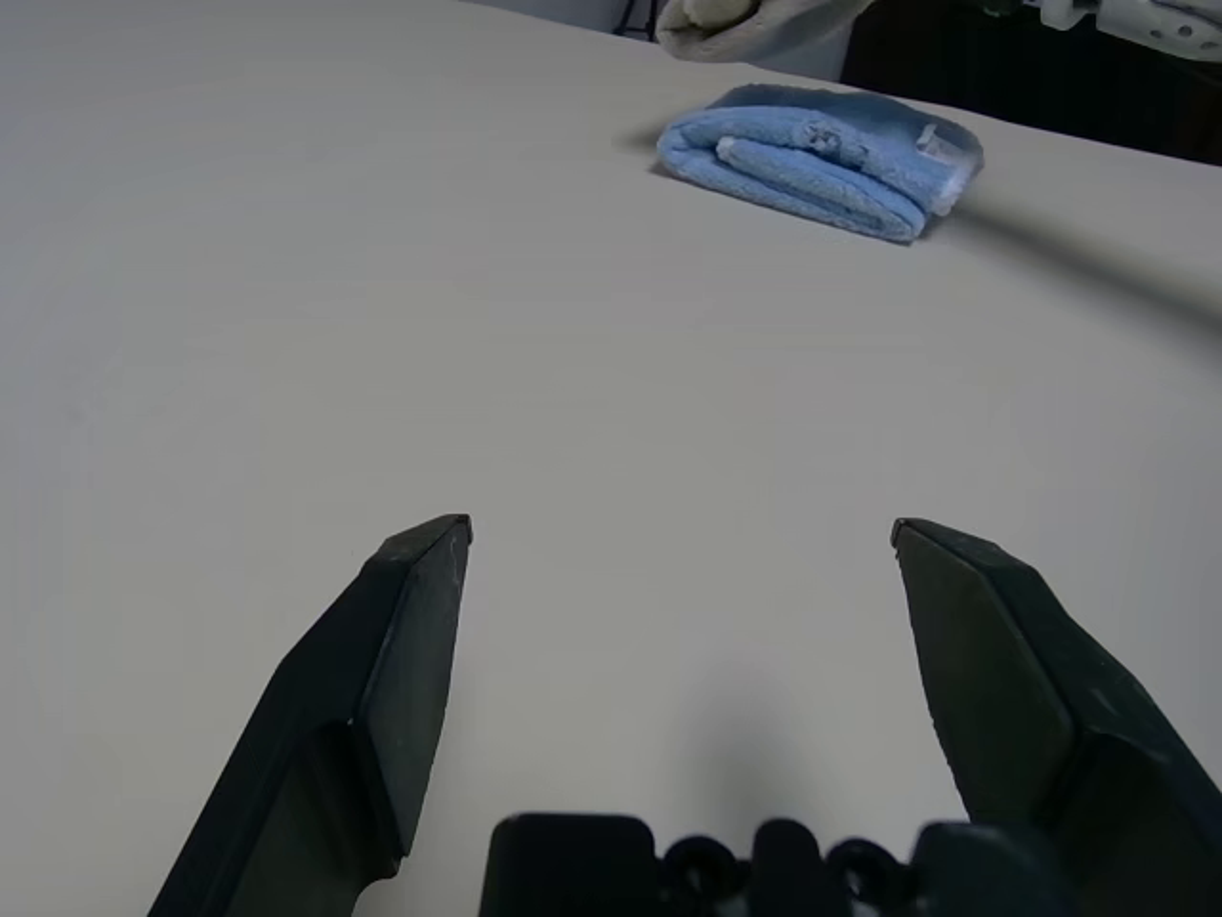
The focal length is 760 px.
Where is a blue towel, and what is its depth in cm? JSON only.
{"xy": [867, 163], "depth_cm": 44.9}
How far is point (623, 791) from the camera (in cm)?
17.1
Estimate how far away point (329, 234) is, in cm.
39.1
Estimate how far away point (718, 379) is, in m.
0.306
